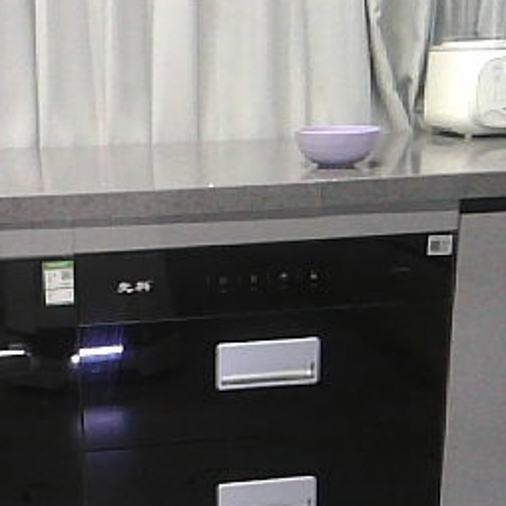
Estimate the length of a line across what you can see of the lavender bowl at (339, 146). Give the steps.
True size ~ 11.2 cm
Edge pixels: (299, 146), (373, 146)
Size in the image = 373 - 299 = 74 px
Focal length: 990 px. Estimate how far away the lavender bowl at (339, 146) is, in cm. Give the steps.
Distance = focal length * true size / size in the image = 990 * 11.2 / 74 = 149.8 cm
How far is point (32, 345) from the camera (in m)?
1.443
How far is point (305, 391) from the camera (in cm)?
154.0
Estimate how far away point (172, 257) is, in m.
1.440
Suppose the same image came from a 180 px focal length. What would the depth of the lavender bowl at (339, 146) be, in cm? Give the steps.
Distance = focal length * true size / size in the image = 180 * 11.2 / 74 = 27.2 cm
